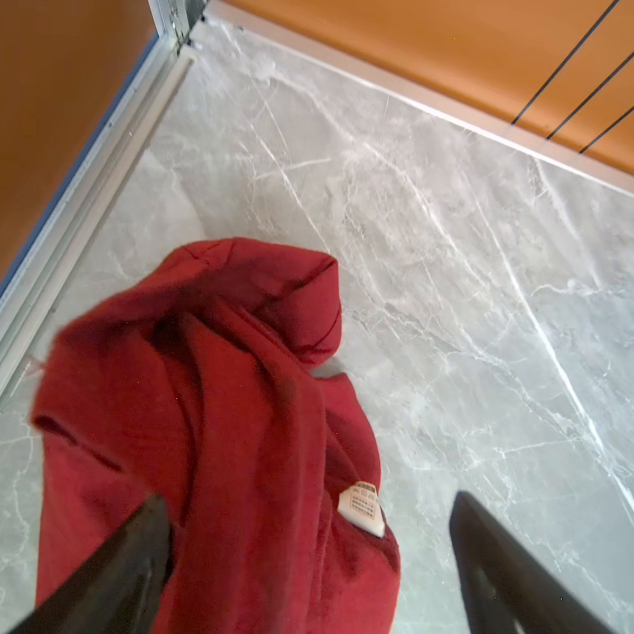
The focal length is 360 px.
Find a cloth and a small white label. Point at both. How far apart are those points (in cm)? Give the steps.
Cloth: pixel (211, 384), depth ≈ 14.7 cm
Small white label: pixel (359, 508), depth ≈ 17.4 cm
Difference across the image ≈ 9.0 cm
Depth difference = 17.4 - 14.7 = 2.7 cm
Distance = √(difference across the image² + depth difference²) = √(9.0² + 2.7²) = 9.4 cm
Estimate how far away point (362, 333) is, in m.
0.26
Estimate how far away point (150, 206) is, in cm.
26.3
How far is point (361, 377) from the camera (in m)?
0.25
